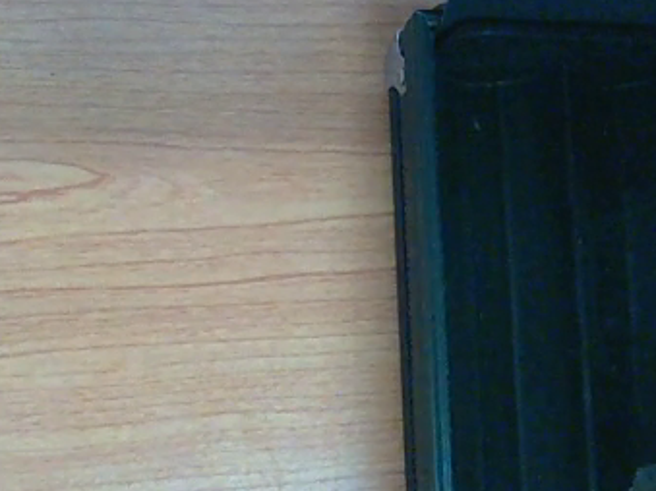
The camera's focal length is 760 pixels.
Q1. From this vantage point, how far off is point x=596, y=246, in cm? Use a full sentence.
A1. Point x=596, y=246 has a depth from the camera of 25.5 cm.

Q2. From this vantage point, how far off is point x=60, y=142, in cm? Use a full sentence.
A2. Point x=60, y=142 has a depth from the camera of 23.4 cm.

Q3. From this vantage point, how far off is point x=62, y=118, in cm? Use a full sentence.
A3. Point x=62, y=118 has a depth from the camera of 23.5 cm.

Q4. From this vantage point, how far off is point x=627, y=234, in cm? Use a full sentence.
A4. Point x=627, y=234 has a depth from the camera of 25.9 cm.

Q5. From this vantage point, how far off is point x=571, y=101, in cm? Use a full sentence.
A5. Point x=571, y=101 has a depth from the camera of 25.8 cm.

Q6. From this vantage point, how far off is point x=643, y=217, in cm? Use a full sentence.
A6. Point x=643, y=217 has a depth from the camera of 26.0 cm.

